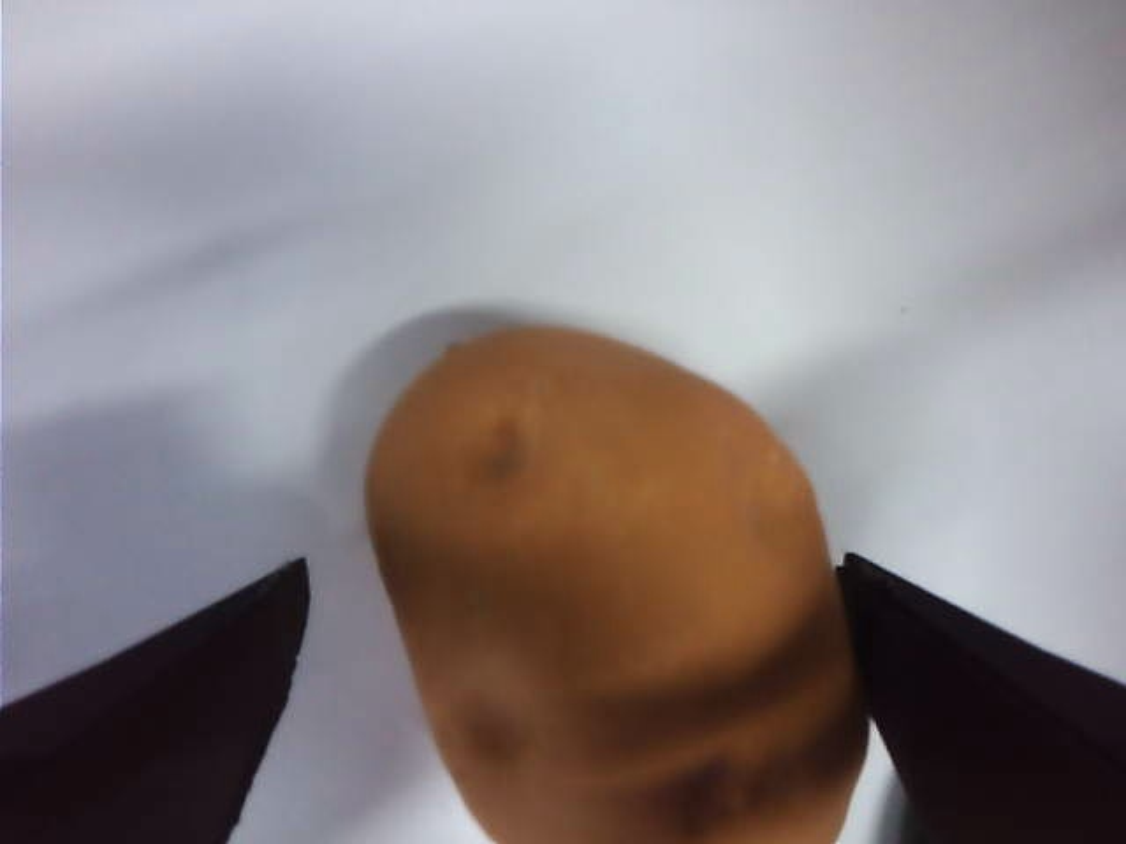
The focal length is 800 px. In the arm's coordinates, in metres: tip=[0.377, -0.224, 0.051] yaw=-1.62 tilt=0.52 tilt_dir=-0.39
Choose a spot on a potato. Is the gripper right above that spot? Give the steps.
Potato: at (607, 589)
Where the gripper would land: (576, 584)
Offset right in the image ~ -0.002 m
Offset up in the image ~ 0.001 m
Image right, in the arm's axes = (cos(yaw), sin(yaw)) = (cos(-1.62), sin(-1.62)) = (-0.049, -0.999)
Image up, in the arm's axes = (-sin(yaw), cos(yaw)) = (0.999, -0.049)
Move = offset right * image right + offset up * image up = -0.002 * (-0.049, -0.999) + 0.001 * (0.999, -0.049) = (0.001, 0.002) m
Goal = tip + move = (0.377, -0.224) + (0.001, 0.002) = (0.378, -0.222) m
Distance to move = sqrt(0.001**2 + 0.002**2) = 0.002 m
Lined up (within 0.02 m)? 0.002 < 0.02, so yes
